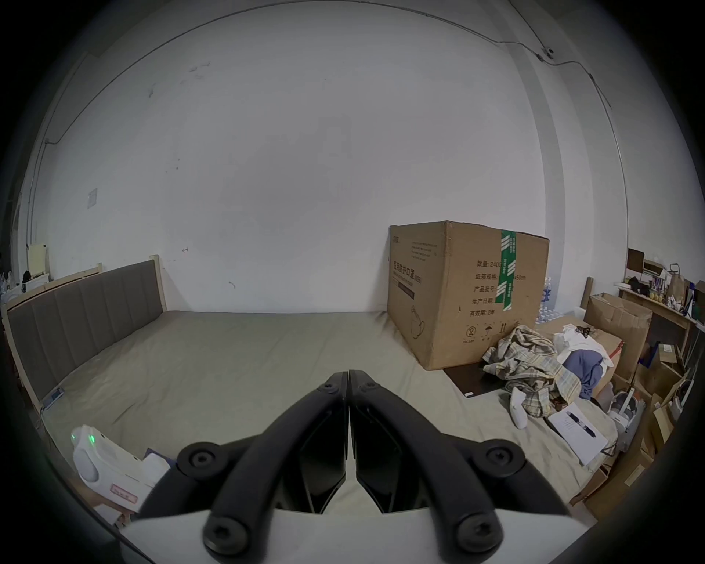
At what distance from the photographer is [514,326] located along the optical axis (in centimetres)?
65.4

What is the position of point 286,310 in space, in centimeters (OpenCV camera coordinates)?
(-39.2, 16.6, 119.0)

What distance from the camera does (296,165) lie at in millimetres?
1008

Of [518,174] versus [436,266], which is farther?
[518,174]

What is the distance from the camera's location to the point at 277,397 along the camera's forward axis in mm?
516

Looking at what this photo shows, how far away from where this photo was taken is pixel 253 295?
3.766 ft

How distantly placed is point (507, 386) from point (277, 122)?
5.335 ft

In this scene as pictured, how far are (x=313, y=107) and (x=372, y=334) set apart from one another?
4.267ft

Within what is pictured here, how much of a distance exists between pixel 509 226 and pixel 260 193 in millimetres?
1665

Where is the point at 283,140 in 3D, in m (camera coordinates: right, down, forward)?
(-0.390, -0.802, 0.962)

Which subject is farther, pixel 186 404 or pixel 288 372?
pixel 288 372

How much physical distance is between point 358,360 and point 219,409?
1.617ft

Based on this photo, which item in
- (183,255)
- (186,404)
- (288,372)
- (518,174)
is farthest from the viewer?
(518,174)

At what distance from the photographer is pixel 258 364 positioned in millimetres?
657

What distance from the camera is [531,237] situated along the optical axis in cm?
58.2

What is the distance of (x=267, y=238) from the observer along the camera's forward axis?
1.087m

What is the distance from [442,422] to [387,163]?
1.209 meters

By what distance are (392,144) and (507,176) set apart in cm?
89.6

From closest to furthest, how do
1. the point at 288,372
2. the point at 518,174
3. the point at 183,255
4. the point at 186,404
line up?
the point at 186,404, the point at 288,372, the point at 183,255, the point at 518,174

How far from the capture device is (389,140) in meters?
1.016

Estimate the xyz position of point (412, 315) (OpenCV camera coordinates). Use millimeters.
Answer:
(243, 133, 826)

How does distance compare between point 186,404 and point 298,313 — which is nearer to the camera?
point 186,404

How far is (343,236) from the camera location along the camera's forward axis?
113.0 cm
